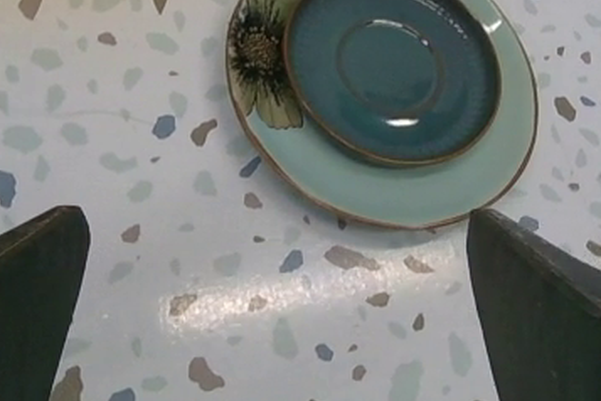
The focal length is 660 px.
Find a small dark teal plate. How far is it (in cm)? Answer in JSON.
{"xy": [393, 66], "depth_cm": 41.0}
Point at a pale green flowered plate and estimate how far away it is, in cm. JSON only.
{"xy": [430, 196], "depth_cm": 37.1}
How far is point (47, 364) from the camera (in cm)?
12.5
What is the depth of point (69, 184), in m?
0.34
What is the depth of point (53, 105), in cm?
36.0
